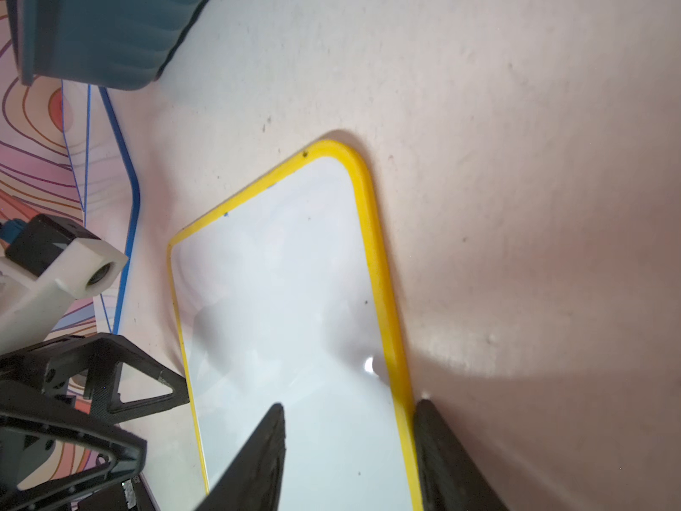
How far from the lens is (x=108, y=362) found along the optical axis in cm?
24.4

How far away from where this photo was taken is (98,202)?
447 mm

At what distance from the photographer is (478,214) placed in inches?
3.10

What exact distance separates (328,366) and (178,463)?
0.293m

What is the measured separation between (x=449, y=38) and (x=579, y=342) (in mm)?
82

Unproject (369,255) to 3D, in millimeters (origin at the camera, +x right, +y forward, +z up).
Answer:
(11, 104, 0)

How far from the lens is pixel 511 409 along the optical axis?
0.082 meters

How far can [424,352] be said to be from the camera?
0.329 ft

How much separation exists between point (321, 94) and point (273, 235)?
6.1cm

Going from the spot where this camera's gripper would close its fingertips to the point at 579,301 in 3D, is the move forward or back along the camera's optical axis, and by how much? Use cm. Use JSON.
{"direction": "back", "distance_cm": 2.8}

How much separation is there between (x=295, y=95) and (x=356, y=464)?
153 millimetres

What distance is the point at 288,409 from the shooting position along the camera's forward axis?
15.6cm

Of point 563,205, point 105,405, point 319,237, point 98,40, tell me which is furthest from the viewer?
point 105,405

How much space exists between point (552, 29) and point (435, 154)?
0.035 metres

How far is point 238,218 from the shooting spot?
0.159m

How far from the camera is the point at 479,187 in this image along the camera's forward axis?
77 millimetres

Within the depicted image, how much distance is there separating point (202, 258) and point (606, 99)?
0.215 m

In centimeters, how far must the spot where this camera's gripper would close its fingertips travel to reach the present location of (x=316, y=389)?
4.8

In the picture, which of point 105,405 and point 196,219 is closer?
point 196,219

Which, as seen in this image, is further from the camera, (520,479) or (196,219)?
(196,219)

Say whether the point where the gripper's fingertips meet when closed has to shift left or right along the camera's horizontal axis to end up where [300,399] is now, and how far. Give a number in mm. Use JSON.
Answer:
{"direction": "left", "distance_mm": 25}

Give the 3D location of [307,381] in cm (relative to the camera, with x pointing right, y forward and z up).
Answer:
(-1.6, 14.2, -5.8)

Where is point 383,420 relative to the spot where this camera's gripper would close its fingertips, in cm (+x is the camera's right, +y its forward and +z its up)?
(1.3, 2.1, -1.2)

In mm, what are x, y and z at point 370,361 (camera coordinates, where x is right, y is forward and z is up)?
(12, 116, -40)

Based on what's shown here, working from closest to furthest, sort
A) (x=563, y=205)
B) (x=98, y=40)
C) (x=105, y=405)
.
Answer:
1. (x=563, y=205)
2. (x=98, y=40)
3. (x=105, y=405)

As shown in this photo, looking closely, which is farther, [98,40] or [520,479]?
[98,40]

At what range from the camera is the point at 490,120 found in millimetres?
73
